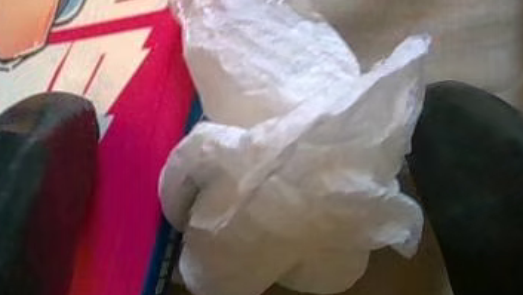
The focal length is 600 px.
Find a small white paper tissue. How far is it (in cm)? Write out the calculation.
Position in the image: (282, 191)
Edges: (192, 132), (410, 141)
Size in pixels = √((410 - 192)² + (141 - 132)²) = 218 px
Real size ≈ 3.2 cm
Depth = focal length · real size / size in pixels = 600 · 3.2 / 218 = 8.8 cm
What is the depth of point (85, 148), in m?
0.098
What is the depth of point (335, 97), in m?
0.082
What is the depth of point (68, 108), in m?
0.098
